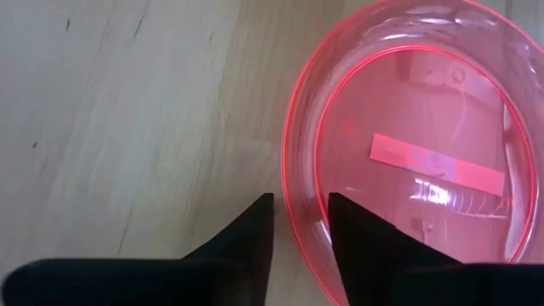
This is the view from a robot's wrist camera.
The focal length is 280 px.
Operator: I need to know: is the spot at (171,155) over 0.05 meters from the camera?
Robot: yes
Operator: distance from camera to the spot at (292,15)?
Robot: 0.122 meters
Operator: Which is nearer to us in this shot, the spot at (303,36) or the spot at (33,162)?
Robot: the spot at (33,162)
